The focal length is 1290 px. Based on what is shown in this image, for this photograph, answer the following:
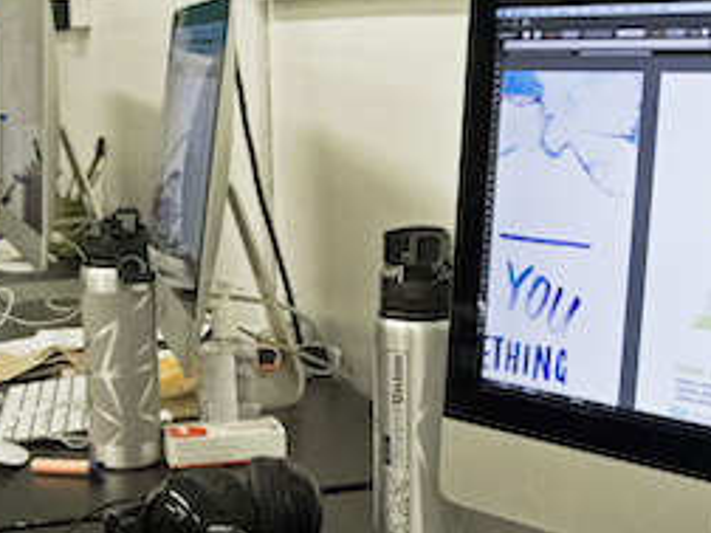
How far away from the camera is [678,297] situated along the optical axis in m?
0.79

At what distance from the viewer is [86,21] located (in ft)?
9.54

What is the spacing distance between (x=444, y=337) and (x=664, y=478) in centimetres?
24

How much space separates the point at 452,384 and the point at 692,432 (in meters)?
0.20

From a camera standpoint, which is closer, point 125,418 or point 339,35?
point 125,418

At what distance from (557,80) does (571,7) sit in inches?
1.9

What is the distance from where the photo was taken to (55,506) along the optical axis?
115 cm

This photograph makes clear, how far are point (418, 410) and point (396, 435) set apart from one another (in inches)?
1.0

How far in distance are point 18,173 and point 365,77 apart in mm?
948

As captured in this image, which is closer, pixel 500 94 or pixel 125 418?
pixel 500 94

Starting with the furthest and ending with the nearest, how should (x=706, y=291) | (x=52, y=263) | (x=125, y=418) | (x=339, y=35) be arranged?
(x=52, y=263) → (x=339, y=35) → (x=125, y=418) → (x=706, y=291)

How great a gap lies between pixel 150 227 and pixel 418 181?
44 cm

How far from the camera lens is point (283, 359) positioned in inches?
62.5

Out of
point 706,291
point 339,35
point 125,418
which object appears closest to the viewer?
point 706,291

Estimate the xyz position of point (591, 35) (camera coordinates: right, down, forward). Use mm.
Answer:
(152, -149, 847)

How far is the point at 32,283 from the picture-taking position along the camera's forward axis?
2247 millimetres

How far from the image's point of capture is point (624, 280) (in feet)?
2.70

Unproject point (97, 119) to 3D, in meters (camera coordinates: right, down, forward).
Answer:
(-0.59, -0.33, 2.94)

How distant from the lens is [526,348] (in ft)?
2.91

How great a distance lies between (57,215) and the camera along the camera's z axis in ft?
8.78

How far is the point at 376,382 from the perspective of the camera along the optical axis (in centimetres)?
102

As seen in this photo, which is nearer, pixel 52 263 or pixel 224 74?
pixel 224 74

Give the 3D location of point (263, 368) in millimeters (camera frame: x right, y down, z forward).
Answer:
(-113, 126, 1584)
